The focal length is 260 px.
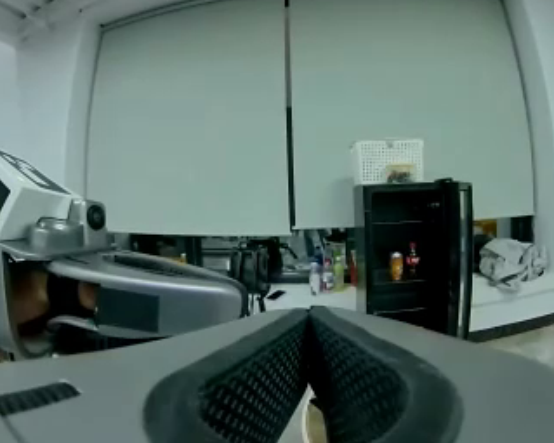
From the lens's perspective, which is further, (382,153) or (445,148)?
(445,148)

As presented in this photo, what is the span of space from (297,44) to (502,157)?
65.30 inches

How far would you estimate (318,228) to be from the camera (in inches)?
66.90

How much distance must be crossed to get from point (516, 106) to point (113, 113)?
122.96 inches

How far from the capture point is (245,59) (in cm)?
163.6

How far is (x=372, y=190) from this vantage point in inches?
40.80

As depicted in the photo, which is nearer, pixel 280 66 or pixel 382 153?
pixel 382 153

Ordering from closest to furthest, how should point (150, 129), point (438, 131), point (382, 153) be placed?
1. point (382, 153)
2. point (438, 131)
3. point (150, 129)

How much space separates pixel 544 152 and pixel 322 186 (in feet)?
5.23

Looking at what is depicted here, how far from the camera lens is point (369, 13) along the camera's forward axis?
1.43 metres

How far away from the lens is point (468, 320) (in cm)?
121.7

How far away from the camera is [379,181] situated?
1.13m

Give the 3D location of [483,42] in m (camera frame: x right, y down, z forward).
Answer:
(1.504, -1.269, 1.288)

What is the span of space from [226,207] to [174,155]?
544mm

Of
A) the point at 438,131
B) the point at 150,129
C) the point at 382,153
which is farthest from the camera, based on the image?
the point at 150,129

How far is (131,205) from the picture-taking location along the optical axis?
1929 millimetres

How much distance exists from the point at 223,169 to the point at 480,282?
1892mm

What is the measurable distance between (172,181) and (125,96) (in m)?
0.85

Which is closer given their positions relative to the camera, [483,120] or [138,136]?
[483,120]

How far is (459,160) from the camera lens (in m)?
1.46

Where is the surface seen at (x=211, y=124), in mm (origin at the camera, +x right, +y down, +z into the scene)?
(-470, -661, 1734)

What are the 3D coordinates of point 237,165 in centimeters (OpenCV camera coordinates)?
(-27.2, -36.6, 173.4)

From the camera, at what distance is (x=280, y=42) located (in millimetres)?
1580
